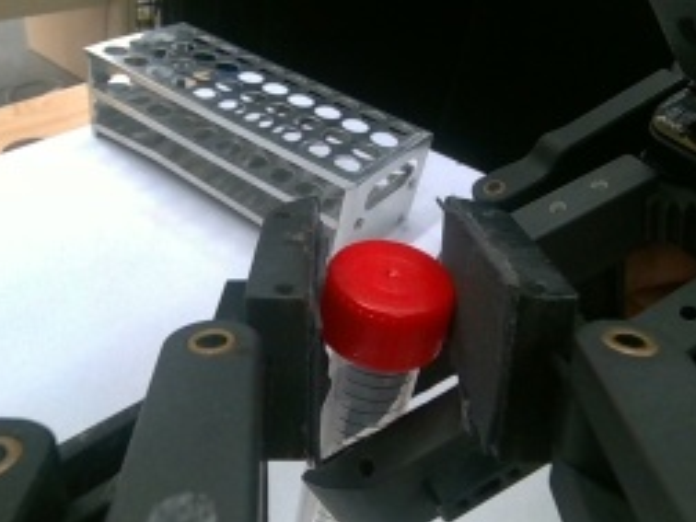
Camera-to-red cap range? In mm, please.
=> 96 mm
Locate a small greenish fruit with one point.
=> no small greenish fruit visible
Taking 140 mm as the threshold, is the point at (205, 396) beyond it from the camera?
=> no
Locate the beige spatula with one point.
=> no beige spatula in this image
